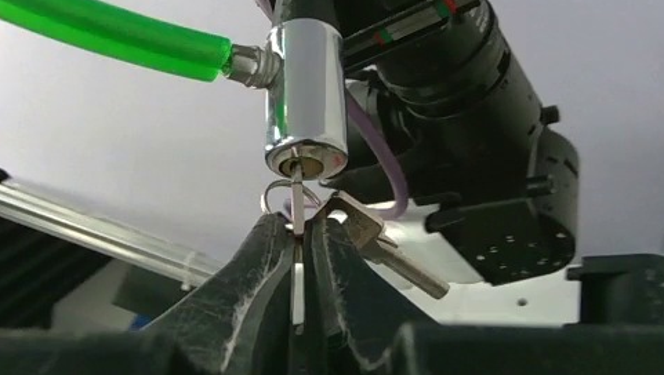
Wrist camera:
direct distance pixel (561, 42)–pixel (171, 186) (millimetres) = 499
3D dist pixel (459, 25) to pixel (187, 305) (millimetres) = 190
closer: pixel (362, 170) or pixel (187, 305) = pixel (187, 305)
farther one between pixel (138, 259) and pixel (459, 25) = pixel (138, 259)
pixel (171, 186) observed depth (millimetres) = 780
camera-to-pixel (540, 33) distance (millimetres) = 625
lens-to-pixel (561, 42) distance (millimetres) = 623
